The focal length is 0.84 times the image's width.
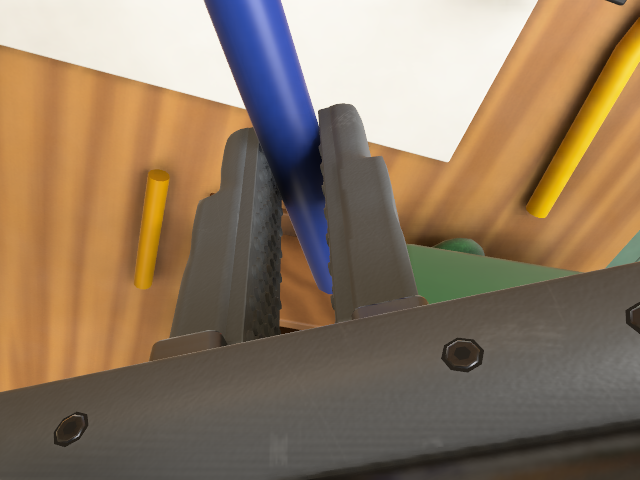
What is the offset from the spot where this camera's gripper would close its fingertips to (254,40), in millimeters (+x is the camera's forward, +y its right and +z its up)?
(-38, -8, 16)

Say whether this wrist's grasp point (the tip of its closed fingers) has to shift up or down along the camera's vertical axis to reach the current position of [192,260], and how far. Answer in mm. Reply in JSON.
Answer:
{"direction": "down", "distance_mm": 31}

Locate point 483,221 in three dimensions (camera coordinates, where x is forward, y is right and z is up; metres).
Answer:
(0.462, 0.140, 0.016)

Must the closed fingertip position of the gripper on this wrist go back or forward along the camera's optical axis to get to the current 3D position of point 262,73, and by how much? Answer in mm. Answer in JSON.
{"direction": "back", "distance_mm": 33}

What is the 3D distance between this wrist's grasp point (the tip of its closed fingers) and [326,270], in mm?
38

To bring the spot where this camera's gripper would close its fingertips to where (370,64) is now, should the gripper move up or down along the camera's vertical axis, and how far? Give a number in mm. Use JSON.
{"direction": "up", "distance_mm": 91}

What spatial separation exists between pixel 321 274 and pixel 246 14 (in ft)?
0.261

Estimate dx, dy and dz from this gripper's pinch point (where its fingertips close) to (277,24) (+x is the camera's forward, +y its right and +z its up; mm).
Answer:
(-36, -3, 20)

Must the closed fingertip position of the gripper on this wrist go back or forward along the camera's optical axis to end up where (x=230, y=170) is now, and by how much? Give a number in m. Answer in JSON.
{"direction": "back", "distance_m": 0.020}

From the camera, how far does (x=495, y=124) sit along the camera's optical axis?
400 millimetres

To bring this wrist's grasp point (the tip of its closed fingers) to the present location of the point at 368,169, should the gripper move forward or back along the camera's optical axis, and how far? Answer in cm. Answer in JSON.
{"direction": "back", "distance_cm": 3.6}

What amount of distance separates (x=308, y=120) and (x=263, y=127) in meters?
0.011

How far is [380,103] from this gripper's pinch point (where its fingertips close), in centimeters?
24.2

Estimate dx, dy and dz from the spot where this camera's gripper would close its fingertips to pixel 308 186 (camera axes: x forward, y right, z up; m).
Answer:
(-0.011, 0.003, -0.012)

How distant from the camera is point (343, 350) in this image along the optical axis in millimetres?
67

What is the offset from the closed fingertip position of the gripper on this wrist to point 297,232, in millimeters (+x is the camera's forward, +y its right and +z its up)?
(3, -1, -24)

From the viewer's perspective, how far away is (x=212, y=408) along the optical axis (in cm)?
6.6

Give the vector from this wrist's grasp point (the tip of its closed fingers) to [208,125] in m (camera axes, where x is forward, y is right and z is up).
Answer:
(0.239, -0.075, 0.057)

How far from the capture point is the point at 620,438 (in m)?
0.052
